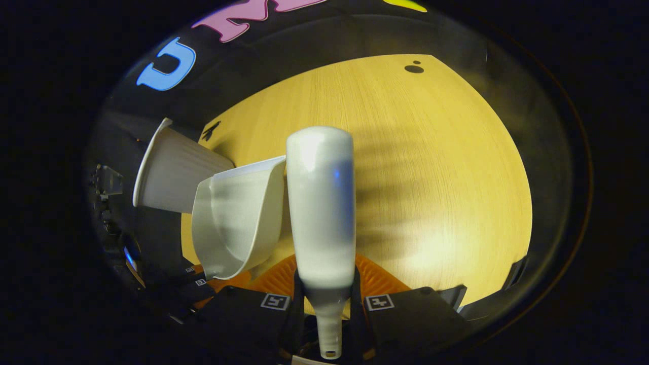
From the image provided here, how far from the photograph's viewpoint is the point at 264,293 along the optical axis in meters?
0.064

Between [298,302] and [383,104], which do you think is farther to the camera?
[383,104]

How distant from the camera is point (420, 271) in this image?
0.174 meters

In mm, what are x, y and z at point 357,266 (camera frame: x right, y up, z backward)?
(23, -67, -104)

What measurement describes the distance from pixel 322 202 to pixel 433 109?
0.971 feet

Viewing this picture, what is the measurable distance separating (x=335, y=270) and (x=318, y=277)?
12 millimetres

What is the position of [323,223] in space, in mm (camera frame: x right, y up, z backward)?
(-1, -22, -81)

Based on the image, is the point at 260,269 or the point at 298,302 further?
the point at 260,269

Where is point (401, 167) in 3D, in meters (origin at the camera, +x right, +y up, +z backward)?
(0.113, 0.033, -0.224)

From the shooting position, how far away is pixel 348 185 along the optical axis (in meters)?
0.084

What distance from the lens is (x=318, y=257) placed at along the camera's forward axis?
8.3cm

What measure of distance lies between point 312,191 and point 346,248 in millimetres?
41

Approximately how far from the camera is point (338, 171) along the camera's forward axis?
3.18 inches

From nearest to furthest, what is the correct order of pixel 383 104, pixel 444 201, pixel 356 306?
1. pixel 356 306
2. pixel 444 201
3. pixel 383 104

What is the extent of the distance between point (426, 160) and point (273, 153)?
0.288m

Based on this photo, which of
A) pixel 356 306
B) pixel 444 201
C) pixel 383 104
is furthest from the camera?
pixel 383 104

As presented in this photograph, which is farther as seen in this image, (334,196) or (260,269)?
(260,269)

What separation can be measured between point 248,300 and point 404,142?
0.918 ft

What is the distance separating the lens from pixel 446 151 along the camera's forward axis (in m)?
0.199

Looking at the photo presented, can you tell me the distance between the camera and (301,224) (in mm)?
84

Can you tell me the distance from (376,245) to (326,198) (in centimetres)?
17.3

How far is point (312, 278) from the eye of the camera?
0.280ft

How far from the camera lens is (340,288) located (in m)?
0.086
